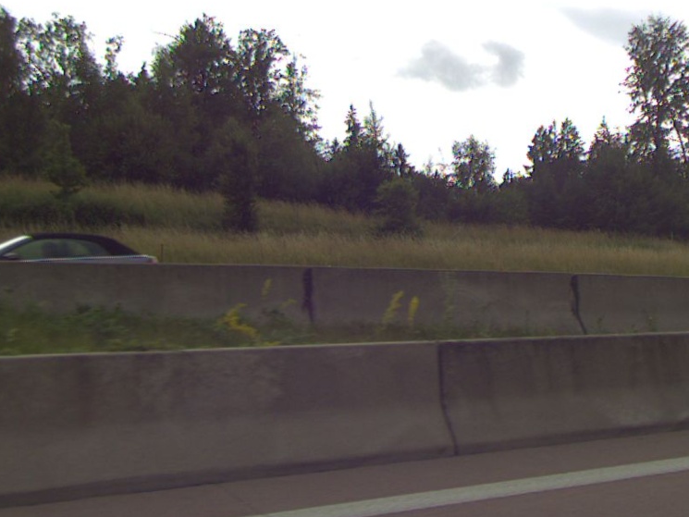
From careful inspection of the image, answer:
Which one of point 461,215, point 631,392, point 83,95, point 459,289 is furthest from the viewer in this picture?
point 461,215

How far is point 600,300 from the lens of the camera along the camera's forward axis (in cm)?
1089

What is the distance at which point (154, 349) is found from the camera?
603cm

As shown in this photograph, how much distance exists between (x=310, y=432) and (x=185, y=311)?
215 centimetres

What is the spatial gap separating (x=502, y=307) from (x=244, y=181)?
30297mm

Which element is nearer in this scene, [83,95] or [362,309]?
[362,309]

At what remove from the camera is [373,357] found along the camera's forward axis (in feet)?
22.1

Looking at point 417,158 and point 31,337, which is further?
point 417,158

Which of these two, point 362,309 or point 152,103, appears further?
point 152,103

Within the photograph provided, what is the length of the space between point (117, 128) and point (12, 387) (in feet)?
152

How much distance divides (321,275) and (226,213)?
3062 centimetres

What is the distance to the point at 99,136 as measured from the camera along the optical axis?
5080 centimetres

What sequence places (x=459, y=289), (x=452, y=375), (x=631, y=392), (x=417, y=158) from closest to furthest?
(x=452, y=375)
(x=631, y=392)
(x=459, y=289)
(x=417, y=158)

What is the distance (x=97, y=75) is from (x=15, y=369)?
170 feet

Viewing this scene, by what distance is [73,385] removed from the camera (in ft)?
18.6

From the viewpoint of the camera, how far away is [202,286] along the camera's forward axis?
849cm

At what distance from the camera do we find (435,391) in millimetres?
7015

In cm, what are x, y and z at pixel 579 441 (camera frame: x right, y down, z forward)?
(185, 139, 712)

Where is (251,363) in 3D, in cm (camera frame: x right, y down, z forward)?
(-64, 70, 628)

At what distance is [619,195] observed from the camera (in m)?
68.8

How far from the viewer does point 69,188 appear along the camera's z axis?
119 feet

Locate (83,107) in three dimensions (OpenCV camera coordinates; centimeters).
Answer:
(-1534, -854, 5409)

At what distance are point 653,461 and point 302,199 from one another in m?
41.8
